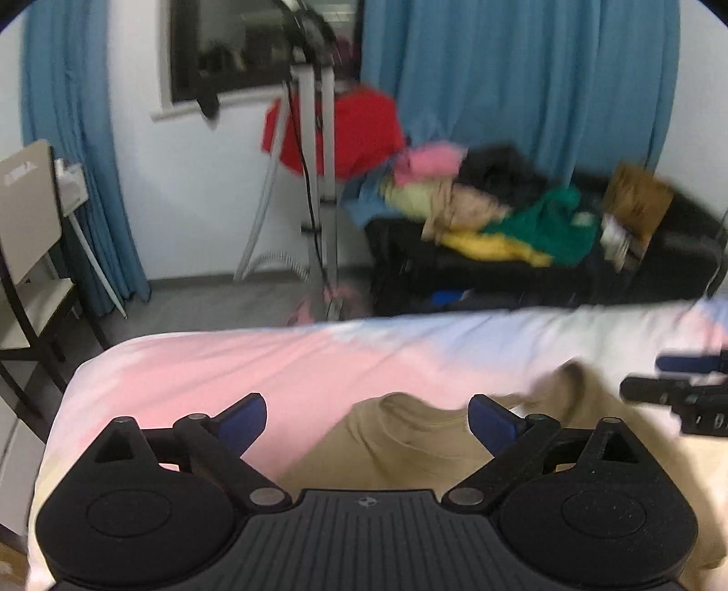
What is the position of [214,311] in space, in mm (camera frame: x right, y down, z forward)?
(-647, -18, 1339)

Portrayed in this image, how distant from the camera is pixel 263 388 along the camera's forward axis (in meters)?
0.305

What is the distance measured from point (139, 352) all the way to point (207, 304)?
1144 millimetres

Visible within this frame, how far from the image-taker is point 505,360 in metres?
0.358

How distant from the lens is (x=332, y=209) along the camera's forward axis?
96.6 centimetres

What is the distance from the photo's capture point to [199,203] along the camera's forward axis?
123.9 cm

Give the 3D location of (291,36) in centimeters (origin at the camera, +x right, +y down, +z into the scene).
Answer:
(-13.3, -49.7, 43.6)

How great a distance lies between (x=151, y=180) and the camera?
114.0 centimetres

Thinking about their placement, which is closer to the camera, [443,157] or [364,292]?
[443,157]

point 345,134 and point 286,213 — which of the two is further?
point 286,213

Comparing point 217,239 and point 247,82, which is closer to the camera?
point 247,82

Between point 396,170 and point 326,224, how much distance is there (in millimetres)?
287

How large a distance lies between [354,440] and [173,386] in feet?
0.615

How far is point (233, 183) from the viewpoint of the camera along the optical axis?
3.964 ft

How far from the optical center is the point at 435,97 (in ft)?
3.297

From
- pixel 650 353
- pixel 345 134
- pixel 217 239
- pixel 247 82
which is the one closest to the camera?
pixel 650 353

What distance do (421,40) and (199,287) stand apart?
1.397 meters

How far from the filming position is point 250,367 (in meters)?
0.320

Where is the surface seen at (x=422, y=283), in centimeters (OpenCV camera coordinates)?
(14.1, -8.3, 85.2)

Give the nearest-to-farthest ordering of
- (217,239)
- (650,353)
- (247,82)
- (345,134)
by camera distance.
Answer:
(650,353) → (345,134) → (247,82) → (217,239)

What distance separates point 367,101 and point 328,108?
112 mm

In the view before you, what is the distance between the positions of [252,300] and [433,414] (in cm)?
124.7

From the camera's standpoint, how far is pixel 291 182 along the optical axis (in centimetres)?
121.2
